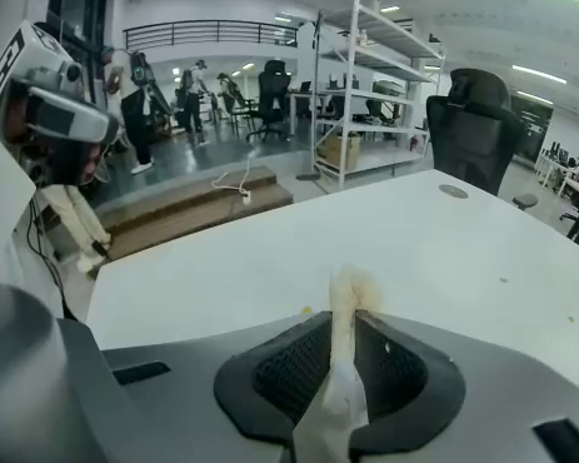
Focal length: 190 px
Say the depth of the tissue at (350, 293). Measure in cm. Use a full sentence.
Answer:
The picture puts the tissue at (350, 293) at a depth of 11.6 cm.
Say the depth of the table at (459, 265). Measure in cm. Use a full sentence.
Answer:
The picture puts the table at (459, 265) at a depth of 13.0 cm.
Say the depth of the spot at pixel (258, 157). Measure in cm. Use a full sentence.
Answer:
The picture puts the spot at pixel (258, 157) at a depth of 228.0 cm.
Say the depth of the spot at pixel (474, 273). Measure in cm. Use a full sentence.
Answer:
The picture puts the spot at pixel (474, 273) at a depth of 12.0 cm.
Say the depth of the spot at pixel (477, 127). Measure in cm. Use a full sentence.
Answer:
The picture puts the spot at pixel (477, 127) at a depth of 41.0 cm.
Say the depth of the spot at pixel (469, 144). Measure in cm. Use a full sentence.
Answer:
The picture puts the spot at pixel (469, 144) at a depth of 48.1 cm.
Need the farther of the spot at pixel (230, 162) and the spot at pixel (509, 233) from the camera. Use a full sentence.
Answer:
Measured from the camera, the farther of the spot at pixel (230, 162) and the spot at pixel (509, 233) is the spot at pixel (230, 162).
